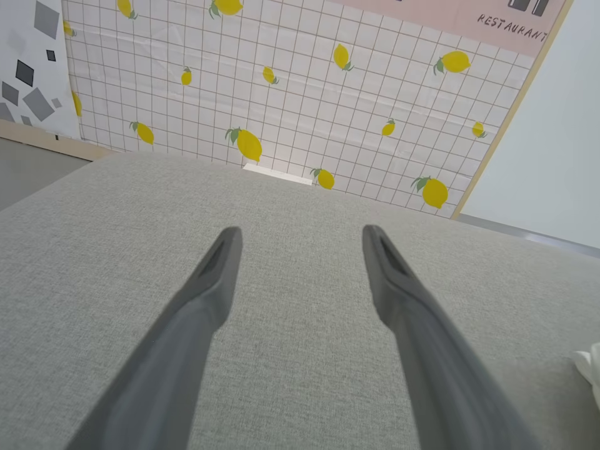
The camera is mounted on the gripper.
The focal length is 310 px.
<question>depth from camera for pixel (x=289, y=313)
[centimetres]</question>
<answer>23.3 centimetres</answer>
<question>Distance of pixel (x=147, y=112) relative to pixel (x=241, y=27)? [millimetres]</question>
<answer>375 millimetres</answer>
